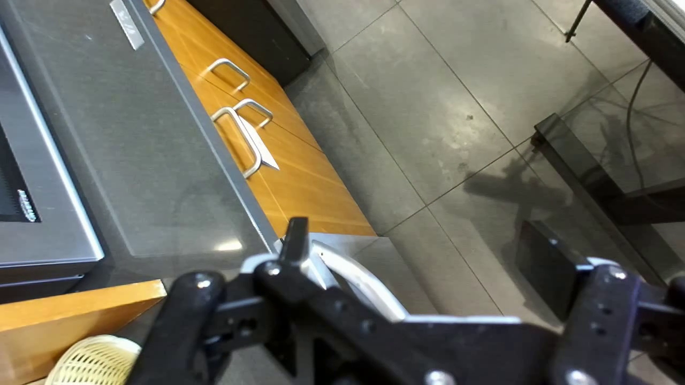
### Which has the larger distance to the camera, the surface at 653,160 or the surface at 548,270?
surface at 653,160

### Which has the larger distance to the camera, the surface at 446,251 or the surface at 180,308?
surface at 446,251

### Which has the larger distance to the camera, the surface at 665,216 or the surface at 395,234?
surface at 395,234

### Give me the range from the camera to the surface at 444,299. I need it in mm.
1196

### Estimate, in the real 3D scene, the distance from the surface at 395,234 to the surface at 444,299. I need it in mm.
247

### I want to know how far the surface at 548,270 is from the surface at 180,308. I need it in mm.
120

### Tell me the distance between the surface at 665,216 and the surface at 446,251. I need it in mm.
564

